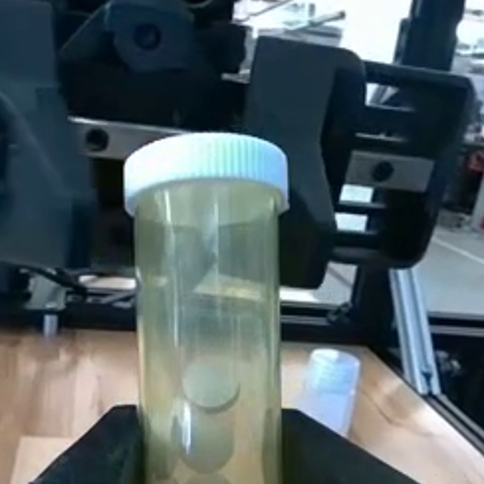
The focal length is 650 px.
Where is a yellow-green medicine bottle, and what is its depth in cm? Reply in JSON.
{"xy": [205, 177], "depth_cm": 9.4}
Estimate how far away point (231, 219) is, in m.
0.095
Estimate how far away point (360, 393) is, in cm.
52.2
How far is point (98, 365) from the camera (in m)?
0.519
